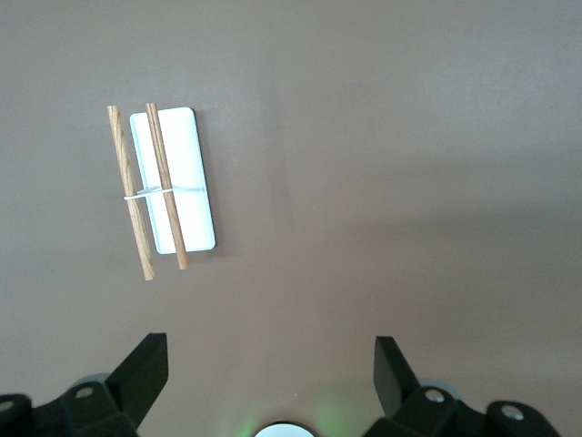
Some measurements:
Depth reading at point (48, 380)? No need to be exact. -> 0.71 m
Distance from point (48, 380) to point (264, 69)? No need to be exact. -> 0.74 m
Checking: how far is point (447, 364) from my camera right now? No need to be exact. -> 0.66 m
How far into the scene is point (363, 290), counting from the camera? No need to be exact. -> 0.63 m
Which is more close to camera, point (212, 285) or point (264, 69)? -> Point (264, 69)
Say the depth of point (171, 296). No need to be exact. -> 0.65 m
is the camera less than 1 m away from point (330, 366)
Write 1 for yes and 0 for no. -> 1
